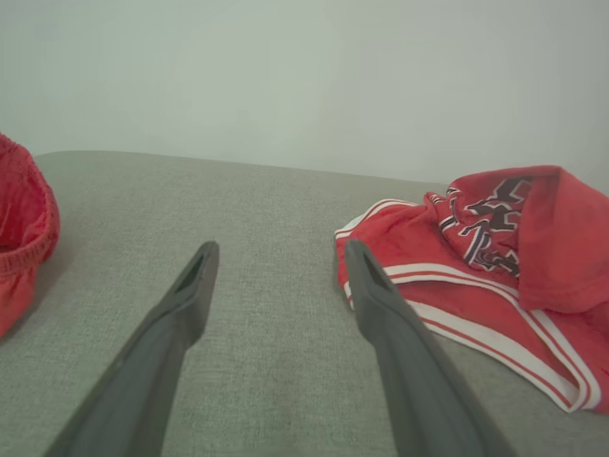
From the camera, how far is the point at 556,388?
0.691 feet

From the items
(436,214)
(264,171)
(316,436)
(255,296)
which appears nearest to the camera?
(316,436)

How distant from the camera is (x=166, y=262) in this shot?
24.7cm

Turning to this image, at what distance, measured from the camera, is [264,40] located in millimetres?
562

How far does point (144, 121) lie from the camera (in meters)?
0.606

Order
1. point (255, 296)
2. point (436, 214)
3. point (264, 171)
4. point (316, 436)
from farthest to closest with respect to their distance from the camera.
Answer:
point (264, 171), point (436, 214), point (255, 296), point (316, 436)

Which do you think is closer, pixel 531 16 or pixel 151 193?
pixel 151 193

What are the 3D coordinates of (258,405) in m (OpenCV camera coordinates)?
(-0.026, 0.103, 0.171)

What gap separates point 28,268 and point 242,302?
0.142 metres

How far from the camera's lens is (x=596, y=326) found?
0.767 ft

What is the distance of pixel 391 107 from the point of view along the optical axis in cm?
63.6

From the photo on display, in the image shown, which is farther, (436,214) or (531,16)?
(531,16)

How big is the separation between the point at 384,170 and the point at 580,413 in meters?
0.554

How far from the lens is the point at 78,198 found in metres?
0.314

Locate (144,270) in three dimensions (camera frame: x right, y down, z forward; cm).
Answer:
(-12.8, 3.3, 23.6)

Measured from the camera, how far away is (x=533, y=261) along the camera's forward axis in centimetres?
23.6

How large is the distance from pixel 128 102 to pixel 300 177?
41.2 cm

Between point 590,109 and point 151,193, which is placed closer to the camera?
point 151,193

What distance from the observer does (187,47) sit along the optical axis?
555 millimetres

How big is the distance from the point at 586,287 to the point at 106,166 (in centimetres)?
51.0

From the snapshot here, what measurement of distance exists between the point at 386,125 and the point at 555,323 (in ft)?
1.644

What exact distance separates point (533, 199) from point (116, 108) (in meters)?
0.685

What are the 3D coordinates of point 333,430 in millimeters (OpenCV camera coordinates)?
(17, 114, 169)
